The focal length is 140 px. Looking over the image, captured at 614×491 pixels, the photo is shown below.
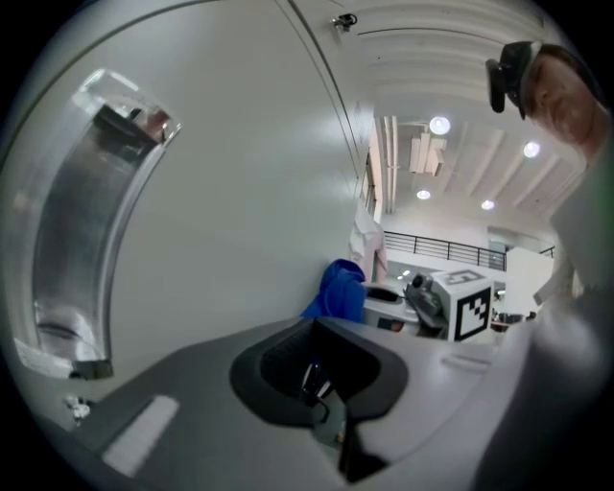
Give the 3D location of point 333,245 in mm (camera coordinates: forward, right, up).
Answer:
(185, 32, -1)

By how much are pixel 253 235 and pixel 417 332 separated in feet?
0.58

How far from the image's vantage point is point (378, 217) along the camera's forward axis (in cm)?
516.2

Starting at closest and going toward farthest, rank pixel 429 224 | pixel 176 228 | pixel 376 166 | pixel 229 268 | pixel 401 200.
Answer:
1. pixel 176 228
2. pixel 229 268
3. pixel 376 166
4. pixel 429 224
5. pixel 401 200

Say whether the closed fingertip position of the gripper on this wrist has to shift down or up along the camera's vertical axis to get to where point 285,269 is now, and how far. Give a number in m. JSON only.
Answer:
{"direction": "up", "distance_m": 0.034}

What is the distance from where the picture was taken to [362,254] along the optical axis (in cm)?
86.6

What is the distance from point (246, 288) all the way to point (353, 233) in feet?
2.81

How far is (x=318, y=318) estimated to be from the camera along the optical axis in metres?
0.10

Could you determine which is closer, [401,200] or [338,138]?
[338,138]

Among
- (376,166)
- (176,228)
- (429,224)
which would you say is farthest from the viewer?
(429,224)

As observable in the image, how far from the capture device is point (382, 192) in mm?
4746

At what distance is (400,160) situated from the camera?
3.76 meters

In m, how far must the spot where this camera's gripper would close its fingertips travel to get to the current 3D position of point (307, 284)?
0.04

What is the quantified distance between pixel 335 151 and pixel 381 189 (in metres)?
5.41

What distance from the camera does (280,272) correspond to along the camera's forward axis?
4.15 inches

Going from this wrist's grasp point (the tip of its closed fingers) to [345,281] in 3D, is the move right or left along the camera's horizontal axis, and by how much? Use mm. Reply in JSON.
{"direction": "right", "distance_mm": 29}

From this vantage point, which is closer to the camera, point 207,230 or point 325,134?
point 207,230

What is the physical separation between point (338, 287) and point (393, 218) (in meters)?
6.55

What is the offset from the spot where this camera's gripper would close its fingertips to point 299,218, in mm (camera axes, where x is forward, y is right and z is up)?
(4, -15, 75)

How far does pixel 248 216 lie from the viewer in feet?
0.24

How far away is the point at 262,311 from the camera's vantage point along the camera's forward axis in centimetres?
9.5

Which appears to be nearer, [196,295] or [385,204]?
[196,295]

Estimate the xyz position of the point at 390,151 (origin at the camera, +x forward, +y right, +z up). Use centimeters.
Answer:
(331.2, 229.4, 264.3)

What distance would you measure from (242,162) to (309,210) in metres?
0.07

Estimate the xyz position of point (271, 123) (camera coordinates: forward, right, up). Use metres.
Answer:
(0.071, -0.022, 0.074)

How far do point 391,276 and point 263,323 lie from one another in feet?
24.08

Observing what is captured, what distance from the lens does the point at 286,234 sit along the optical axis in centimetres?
10.4
